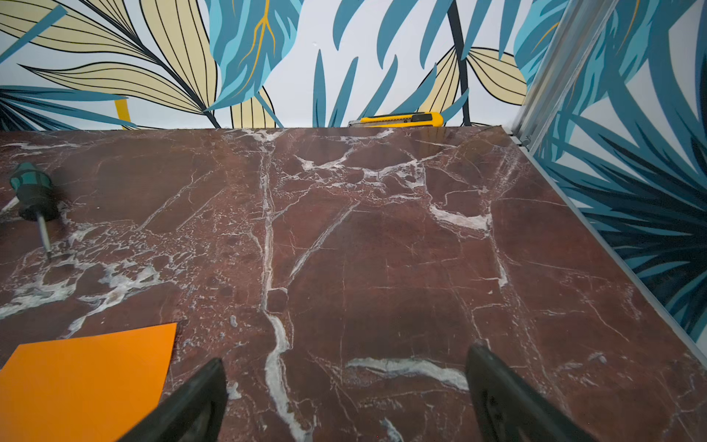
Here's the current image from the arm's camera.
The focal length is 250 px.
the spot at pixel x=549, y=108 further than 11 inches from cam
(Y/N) Y
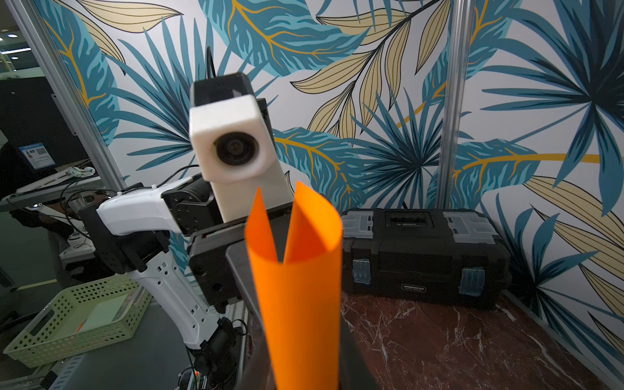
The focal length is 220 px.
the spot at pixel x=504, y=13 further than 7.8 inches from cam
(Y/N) Y
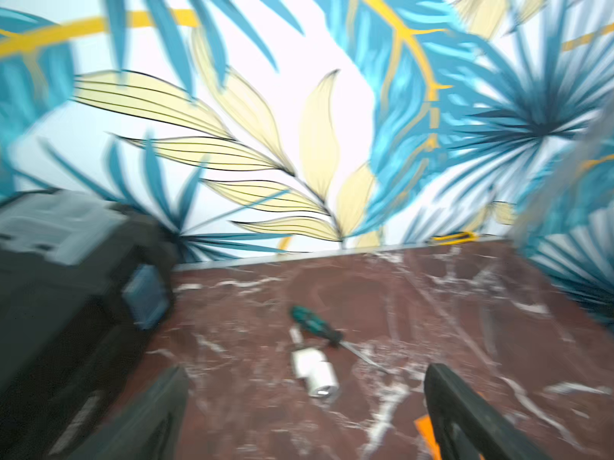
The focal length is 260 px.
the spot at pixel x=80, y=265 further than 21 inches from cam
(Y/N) N
